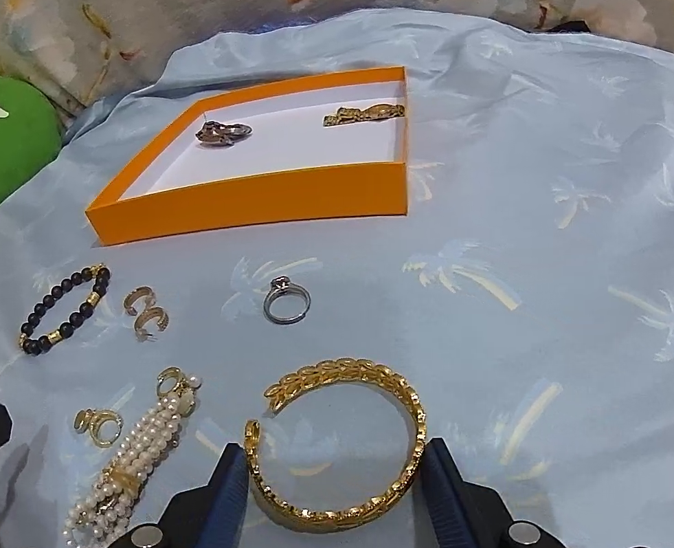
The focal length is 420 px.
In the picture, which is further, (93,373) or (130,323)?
(130,323)

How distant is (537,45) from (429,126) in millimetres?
210

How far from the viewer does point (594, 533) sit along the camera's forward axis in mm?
89

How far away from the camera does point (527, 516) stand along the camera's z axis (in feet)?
0.323

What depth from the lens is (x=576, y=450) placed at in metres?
0.111

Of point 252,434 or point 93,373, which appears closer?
point 252,434

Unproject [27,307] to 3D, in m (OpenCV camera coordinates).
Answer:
(-0.209, 0.013, 0.232)

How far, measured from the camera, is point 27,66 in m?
0.484

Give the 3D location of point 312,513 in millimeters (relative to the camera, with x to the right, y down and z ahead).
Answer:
(-7, 66, 106)

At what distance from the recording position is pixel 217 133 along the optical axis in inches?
13.82

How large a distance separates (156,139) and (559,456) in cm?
35.5

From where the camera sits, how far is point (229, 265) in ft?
0.705

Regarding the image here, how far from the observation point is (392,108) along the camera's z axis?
33.0 cm

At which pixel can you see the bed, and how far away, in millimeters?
(642, 312), 147 millimeters

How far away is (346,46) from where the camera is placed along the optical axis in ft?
1.381

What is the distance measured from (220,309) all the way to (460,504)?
5.54 inches

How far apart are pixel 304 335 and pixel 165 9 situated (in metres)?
0.529

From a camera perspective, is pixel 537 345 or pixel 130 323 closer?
pixel 537 345

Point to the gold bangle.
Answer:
(342, 444)
